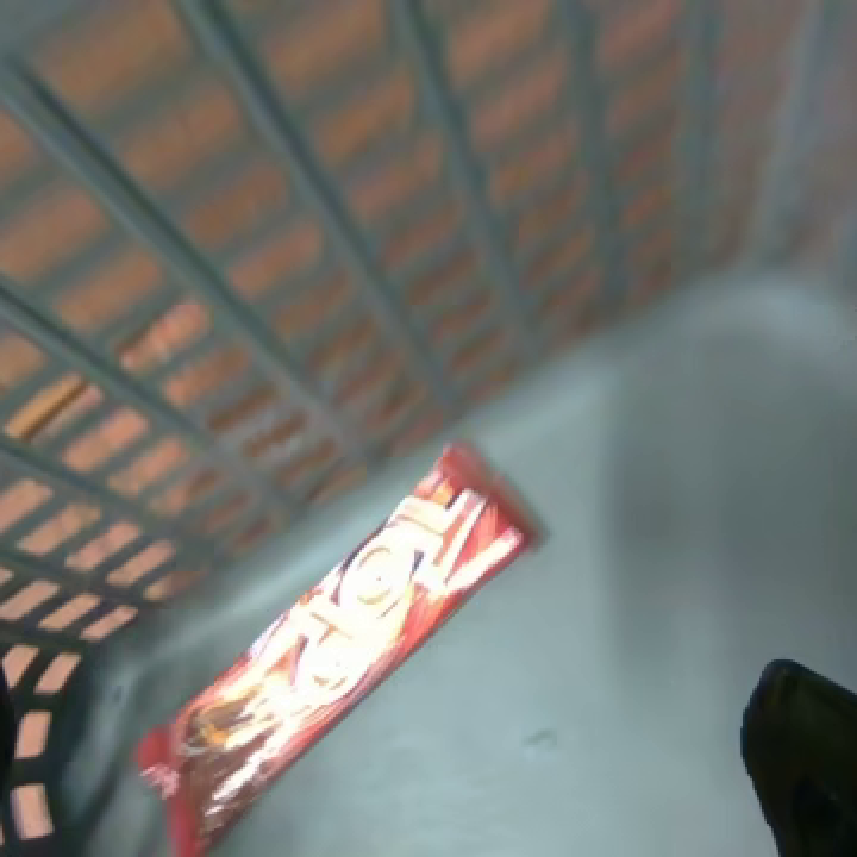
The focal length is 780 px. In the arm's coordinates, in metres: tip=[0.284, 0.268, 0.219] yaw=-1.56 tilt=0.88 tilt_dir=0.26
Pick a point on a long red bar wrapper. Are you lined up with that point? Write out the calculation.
Long red bar wrapper: at (358, 622)
Going straight down, the gripper lands at: (525, 732)
Error right in the picture ≈ -0.062 m
Error up in the picture ≈ 0.040 m
Picture right, in the arm's axes = (cos(yaw), sin(yaw)) = (cos(-1.56), sin(-1.56)) = (0.011, -1.000)
Picture up, in the arm's axes = (-sin(yaw), cos(yaw)) = (1.000, 0.011)
Move = error right × picture right + error up × picture up = -0.062 × (0.011, -1.000) + 0.040 × (1.000, 0.011) = (0.039, 0.062) m
Goal = tip + move = (0.284, 0.268) + (0.039, 0.062) = (0.323, 0.330) m
Distance to move = √(0.039² + 0.062²) = 0.073 m
Lined up (within 0.02 m)? 0.073 ≥ 0.02, so no
